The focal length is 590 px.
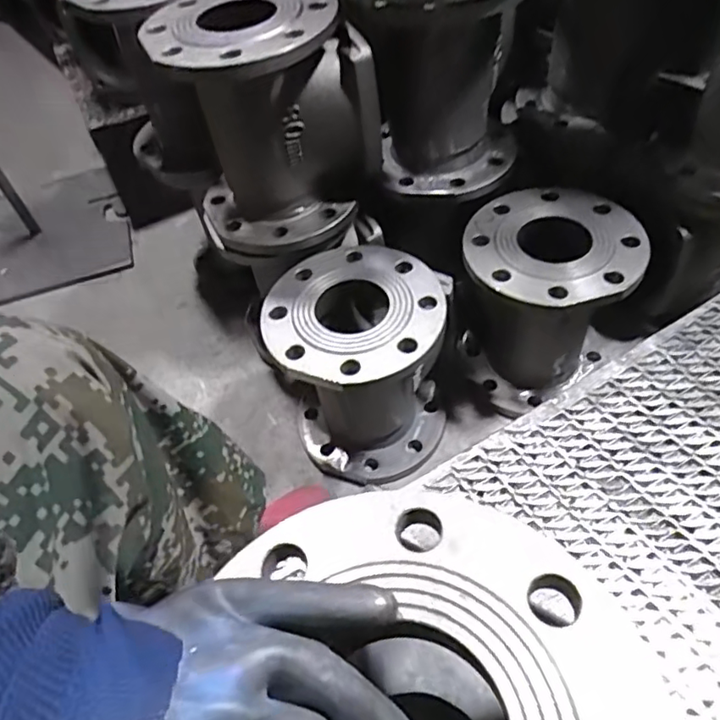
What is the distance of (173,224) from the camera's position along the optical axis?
3.598ft

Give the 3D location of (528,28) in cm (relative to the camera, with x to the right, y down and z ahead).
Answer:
(20.6, -40.4, 71.4)

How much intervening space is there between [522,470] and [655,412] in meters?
0.135

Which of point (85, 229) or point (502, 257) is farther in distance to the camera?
point (85, 229)

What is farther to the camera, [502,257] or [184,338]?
[184,338]

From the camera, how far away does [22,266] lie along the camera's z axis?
1081 mm

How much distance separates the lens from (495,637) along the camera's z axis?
0.228 meters

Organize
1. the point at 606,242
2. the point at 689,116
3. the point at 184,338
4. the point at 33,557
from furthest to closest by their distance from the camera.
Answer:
the point at 184,338 → the point at 689,116 → the point at 606,242 → the point at 33,557

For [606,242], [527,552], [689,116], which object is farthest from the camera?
[689,116]

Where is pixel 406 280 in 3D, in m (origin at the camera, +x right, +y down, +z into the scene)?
(0.051, -0.088, 0.647)

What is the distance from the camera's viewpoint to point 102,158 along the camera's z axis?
1.116 m

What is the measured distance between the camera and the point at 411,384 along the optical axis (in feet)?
2.274

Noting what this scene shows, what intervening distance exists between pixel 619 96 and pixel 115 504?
68.7cm

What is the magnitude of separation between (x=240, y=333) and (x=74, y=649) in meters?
0.716

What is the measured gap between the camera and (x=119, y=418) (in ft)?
1.052

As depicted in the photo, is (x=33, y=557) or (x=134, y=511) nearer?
(x=33, y=557)

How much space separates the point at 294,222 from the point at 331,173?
71 mm

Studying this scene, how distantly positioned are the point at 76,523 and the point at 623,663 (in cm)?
36.8

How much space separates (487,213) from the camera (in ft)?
2.216

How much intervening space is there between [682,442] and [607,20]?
0.444 meters

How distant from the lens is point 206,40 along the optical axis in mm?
510

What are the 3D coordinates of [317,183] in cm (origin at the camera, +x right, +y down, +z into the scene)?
(-4.8, -19.7, 65.2)

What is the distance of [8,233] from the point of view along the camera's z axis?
1044 millimetres
